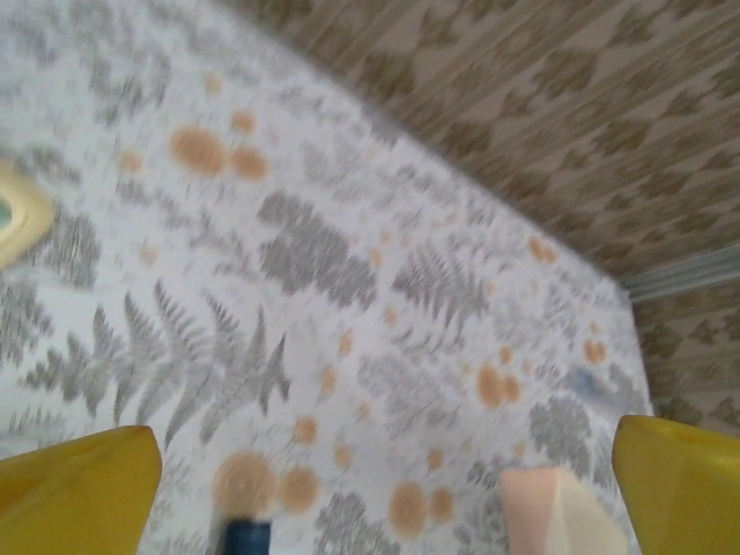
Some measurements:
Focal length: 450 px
### is the envelope at (553, 516) closer than 70 cm to the camera
yes

### camera distance: the surface at (73, 532) less than the surface at (653, 53)?
yes

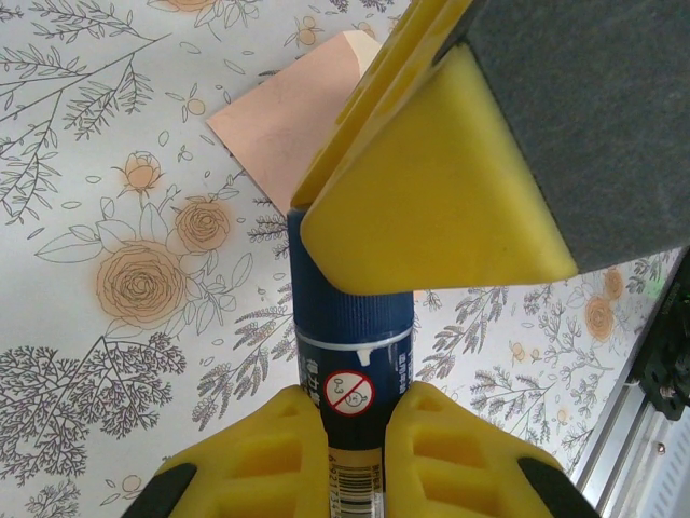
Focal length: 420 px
### is the surface at (414, 420) closer than 10 cm to the camera
yes

### camera distance: the envelope at (286, 120) less than the dark blue glue stick at (350, 340)?
no

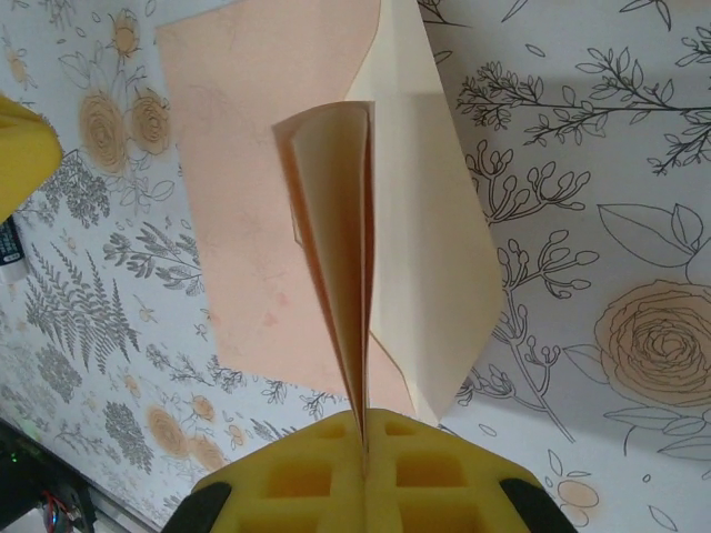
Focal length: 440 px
### is the surface at (392, 182) closer than 30 cm to the camera
yes

### camera distance: the surface at (297, 289) less than the letter at (338, 245)?
no

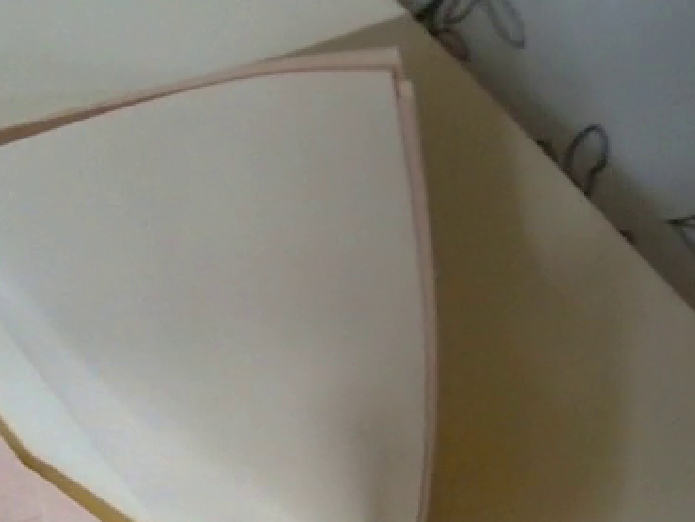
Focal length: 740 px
### is the letter at (185, 342) closer than 18 cm to the camera
yes

### camera distance: the surface at (83, 436) less than the surface at (119, 304)?
no

